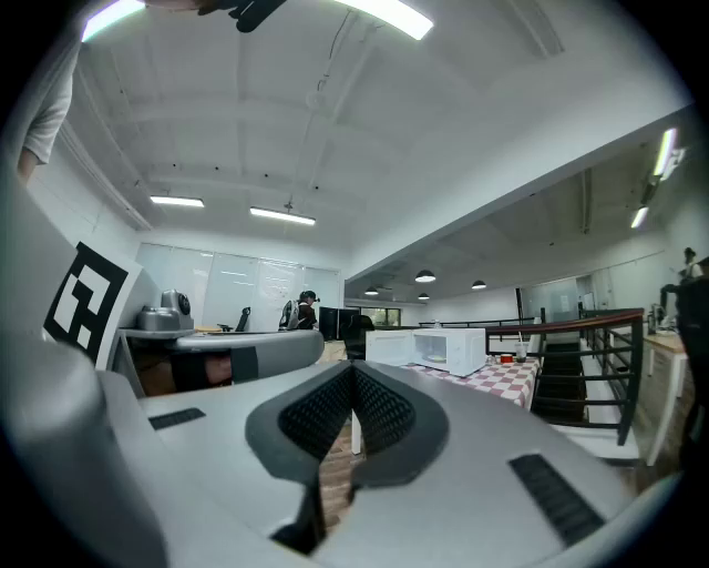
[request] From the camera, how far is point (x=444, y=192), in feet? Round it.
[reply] approximately 6 ft
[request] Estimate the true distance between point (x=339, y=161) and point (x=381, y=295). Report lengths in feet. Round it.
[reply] approximately 17 ft
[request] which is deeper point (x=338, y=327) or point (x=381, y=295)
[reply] point (x=381, y=295)
